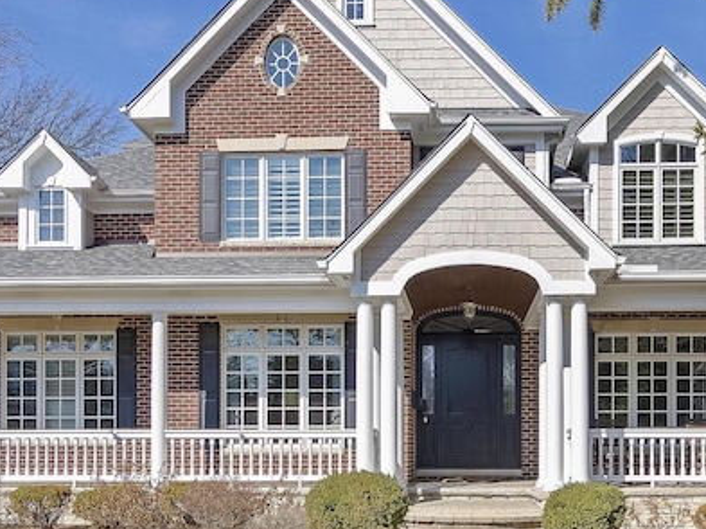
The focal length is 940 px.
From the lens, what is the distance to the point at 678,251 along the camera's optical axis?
1516 cm

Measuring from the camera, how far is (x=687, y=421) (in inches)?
605

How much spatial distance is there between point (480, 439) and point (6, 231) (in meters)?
9.17

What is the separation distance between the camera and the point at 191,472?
13611 millimetres

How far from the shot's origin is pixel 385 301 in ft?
42.7

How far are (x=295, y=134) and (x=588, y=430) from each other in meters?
6.48

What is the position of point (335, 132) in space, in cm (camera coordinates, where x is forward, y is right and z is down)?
(1532, -30, -213)

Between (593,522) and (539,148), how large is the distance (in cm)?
769

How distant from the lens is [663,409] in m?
15.4

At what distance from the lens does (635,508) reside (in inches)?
506

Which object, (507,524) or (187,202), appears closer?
(507,524)

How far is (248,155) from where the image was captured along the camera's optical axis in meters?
15.4

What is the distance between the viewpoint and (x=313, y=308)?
45.1 ft

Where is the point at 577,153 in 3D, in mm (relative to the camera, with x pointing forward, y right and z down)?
(16293, 3798, -1862)

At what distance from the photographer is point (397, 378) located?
13.0 meters

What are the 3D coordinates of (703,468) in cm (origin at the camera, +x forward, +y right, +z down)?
(1328, 490, 286)

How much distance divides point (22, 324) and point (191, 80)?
4.81 metres

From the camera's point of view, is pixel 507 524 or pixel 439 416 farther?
pixel 439 416

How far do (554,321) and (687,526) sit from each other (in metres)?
3.33

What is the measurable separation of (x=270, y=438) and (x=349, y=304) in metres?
2.27

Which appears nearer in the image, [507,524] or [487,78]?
[507,524]
